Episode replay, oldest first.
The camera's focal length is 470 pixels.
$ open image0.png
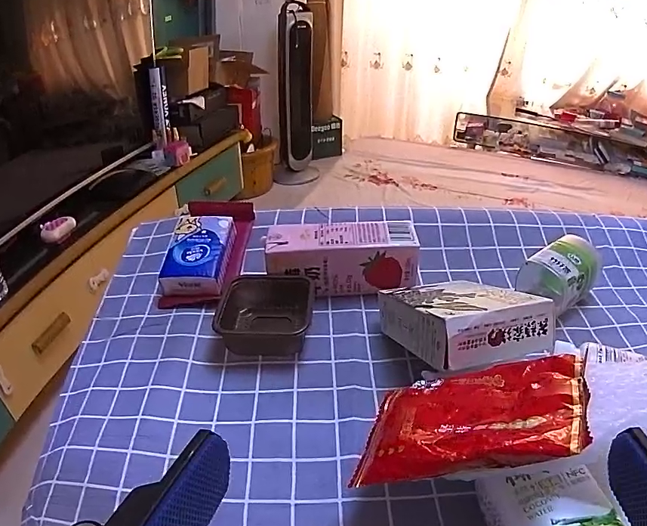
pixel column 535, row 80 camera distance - 238 cm.
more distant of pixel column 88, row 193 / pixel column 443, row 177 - Pixel column 443, row 177.
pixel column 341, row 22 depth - 256 cm.
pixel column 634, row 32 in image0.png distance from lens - 201 cm.
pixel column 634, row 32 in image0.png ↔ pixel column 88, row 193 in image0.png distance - 285 cm.
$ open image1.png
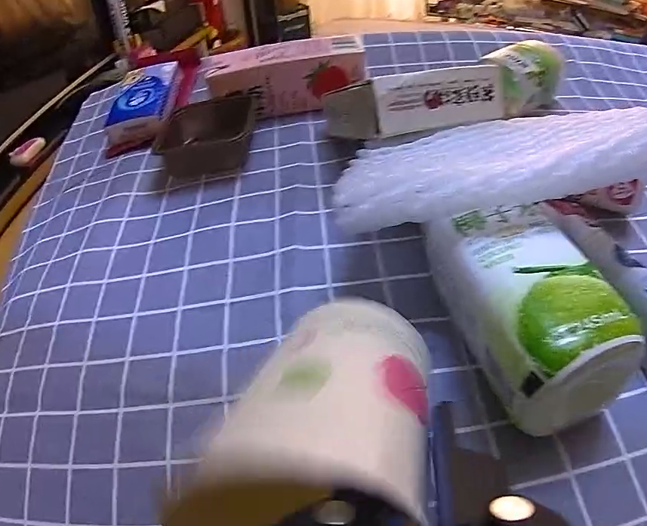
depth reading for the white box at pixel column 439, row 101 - 21 cm.
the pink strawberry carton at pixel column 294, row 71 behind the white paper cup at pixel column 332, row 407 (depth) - 23 cm.
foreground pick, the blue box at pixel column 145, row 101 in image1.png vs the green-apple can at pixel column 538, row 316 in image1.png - The green-apple can.
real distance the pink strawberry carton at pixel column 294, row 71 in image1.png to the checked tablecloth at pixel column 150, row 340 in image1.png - 22 cm.
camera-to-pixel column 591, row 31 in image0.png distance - 211 cm.
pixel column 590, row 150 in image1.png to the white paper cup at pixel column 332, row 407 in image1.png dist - 13 cm.
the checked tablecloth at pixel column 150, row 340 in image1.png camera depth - 22 cm.
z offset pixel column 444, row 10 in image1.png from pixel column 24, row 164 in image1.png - 104 cm.
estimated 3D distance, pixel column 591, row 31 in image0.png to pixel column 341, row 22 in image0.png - 147 cm.
